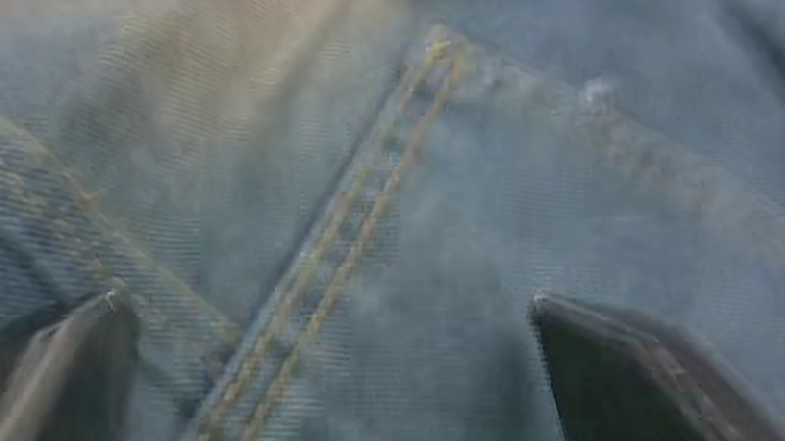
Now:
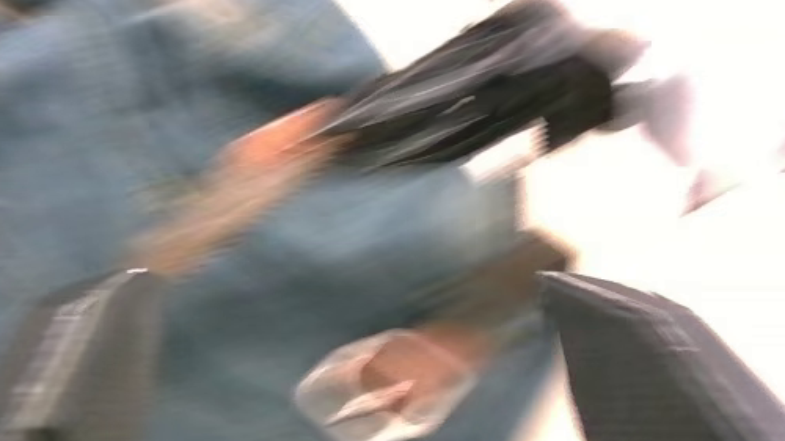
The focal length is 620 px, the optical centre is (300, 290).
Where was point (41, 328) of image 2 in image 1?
moved
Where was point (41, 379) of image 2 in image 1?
moved
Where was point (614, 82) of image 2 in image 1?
out of view
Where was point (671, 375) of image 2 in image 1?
on the gripper
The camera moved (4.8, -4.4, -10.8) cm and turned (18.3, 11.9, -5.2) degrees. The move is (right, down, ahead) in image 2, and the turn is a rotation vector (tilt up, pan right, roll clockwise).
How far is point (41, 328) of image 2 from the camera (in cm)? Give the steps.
Match in image 1: it moved, so can't triangulate
Estimated depth ≈ 7.2 cm
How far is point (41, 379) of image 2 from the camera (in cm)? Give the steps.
Match in image 1: it moved, so can't triangulate
Estimated depth ≈ 6.6 cm
